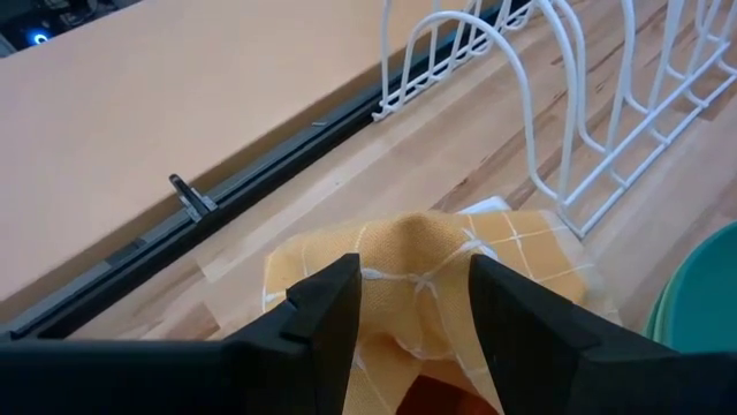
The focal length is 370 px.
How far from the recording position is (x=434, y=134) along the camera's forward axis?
41.2 cm

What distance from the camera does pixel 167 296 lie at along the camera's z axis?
328 mm

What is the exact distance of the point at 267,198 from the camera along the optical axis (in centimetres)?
38.6

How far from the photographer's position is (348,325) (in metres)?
0.086

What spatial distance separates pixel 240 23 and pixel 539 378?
788 mm

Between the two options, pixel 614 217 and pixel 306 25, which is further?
pixel 306 25

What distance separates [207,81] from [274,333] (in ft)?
1.970

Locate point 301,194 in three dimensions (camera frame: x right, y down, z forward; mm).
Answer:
(-72, -17, 383)

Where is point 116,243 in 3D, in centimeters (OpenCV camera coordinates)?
(-27.2, 3.5, 39.5)

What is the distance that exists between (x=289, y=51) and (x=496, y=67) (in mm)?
323

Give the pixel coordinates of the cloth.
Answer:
(417, 249)

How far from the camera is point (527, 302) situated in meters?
0.074

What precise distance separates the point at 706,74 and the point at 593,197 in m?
0.237

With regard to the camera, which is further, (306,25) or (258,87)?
(306,25)

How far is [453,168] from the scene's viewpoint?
1.230ft

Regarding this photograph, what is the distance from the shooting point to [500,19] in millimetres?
487

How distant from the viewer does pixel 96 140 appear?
51.2 centimetres

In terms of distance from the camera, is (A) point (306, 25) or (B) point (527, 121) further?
(A) point (306, 25)
